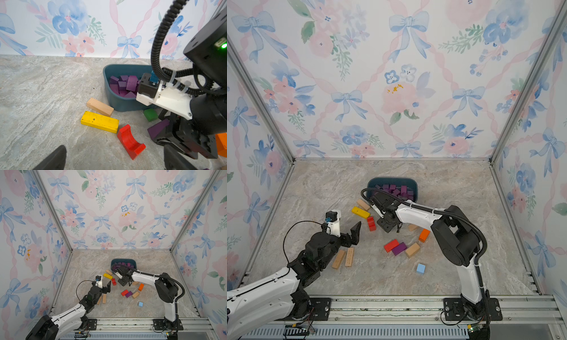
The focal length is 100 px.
Query: Sideways, where's the storage bin at pixel column 113, row 99 compared to the fingertips? Use a full sentence.
Result: With respect to the gripper tips, the lateral displacement of the storage bin at pixel column 113, row 99 is 0.4 cm to the left.
Query: How far does the hand have to reach forward to get level with the storage bin at pixel column 113, row 99? Use a full sentence.
Result: The forward distance from the fingertips along the gripper's pointing direction to the storage bin at pixel column 113, row 99 is 16.0 cm.
